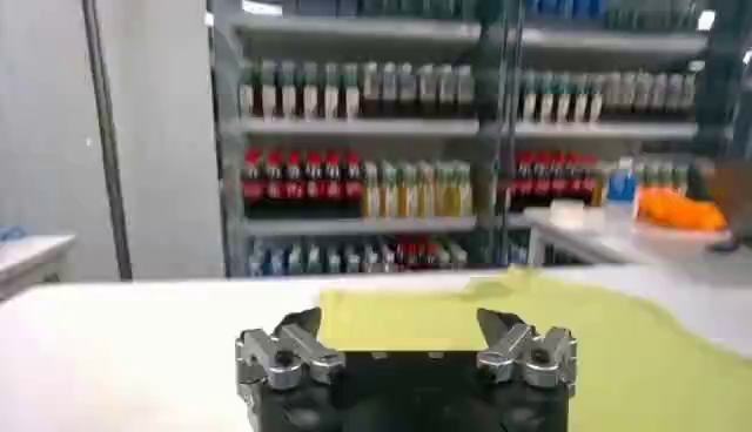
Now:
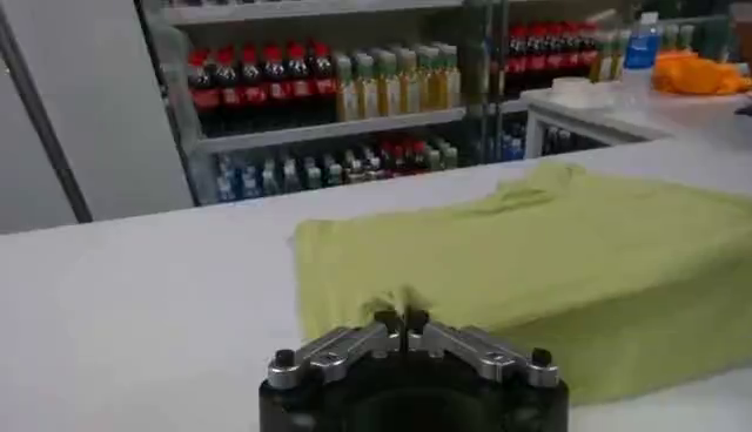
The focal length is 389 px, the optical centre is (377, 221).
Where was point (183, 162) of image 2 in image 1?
[224, 239]
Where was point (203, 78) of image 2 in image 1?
[254, 173]
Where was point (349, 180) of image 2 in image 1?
[365, 269]
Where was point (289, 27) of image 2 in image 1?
[331, 138]
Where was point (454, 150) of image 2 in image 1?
[463, 254]
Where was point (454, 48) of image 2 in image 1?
[467, 168]
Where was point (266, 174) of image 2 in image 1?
[292, 257]
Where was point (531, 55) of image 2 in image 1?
[537, 179]
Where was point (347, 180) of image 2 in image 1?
[363, 269]
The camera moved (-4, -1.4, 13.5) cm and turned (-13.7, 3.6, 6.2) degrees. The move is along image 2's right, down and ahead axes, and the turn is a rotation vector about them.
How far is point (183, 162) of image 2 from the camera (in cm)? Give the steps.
Same point in image 1: (224, 239)
Lens distortion: small
Corrected for the turn = (224, 239) rotated by (13.7, -3.6, -6.2) degrees = (191, 163)
Disparity in x = 191 - 183 = 8 px, too small to triangulate
Depth ≈ 110.0 cm
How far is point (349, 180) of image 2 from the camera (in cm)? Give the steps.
Same point in image 1: (365, 269)
Lens distortion: small
Corrected for the turn = (365, 269) rotated by (13.7, -3.6, -6.2) degrees = (341, 178)
Disparity in x = 341 - 349 = -8 px, too small to triangulate
Depth ≈ 135.5 cm
